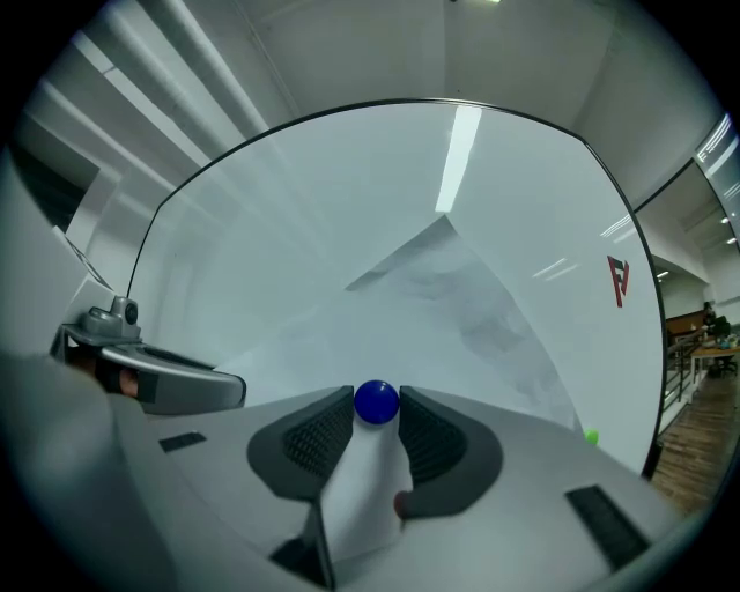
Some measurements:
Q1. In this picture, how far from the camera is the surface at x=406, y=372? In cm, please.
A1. 10.9 centimeters

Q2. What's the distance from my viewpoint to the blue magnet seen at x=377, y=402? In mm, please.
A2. 104 millimeters

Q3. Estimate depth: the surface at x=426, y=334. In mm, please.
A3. 113 millimeters

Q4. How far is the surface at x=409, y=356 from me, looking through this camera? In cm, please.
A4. 11.1 centimeters

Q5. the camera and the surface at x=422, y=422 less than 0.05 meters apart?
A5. no

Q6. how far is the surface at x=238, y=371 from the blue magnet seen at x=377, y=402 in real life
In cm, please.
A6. 12.5 centimeters

